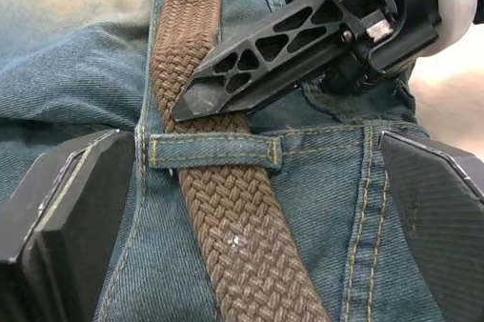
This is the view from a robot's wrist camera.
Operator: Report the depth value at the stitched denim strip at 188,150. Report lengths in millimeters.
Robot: 118
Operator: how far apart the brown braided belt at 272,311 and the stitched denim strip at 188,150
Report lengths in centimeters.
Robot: 5.2
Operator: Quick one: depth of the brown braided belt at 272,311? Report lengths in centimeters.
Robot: 9.8
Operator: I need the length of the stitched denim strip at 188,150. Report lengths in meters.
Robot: 0.043
